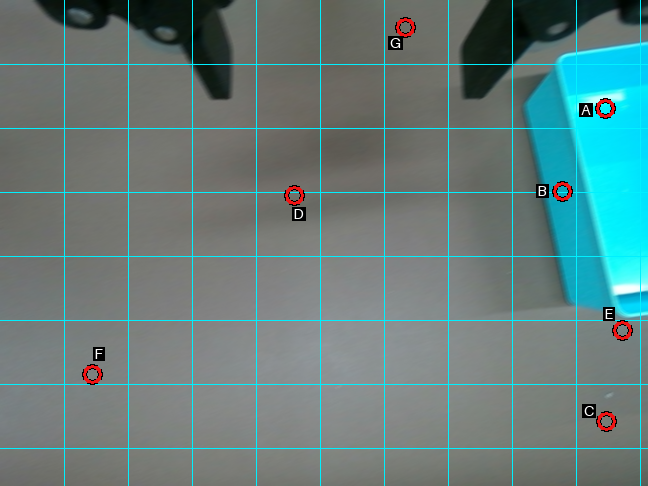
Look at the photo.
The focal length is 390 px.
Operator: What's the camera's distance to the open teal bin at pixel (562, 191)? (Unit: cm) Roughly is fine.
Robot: 51 centimetres
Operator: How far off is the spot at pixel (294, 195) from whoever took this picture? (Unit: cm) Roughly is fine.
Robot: 56 centimetres
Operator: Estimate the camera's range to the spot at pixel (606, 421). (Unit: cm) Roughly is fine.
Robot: 51 centimetres
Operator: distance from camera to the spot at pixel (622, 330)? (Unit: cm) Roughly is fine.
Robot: 53 centimetres
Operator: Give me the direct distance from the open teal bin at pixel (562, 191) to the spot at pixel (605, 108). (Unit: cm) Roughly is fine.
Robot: 18 centimetres
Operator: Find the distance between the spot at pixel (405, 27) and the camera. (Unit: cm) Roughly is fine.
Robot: 60 centimetres
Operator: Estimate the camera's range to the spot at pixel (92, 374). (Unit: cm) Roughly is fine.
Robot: 53 centimetres
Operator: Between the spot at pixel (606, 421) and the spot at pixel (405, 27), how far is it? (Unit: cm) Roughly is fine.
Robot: 62 centimetres
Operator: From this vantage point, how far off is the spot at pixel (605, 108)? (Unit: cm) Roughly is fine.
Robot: 57 centimetres
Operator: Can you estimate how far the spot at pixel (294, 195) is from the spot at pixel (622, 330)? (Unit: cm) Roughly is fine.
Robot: 49 centimetres
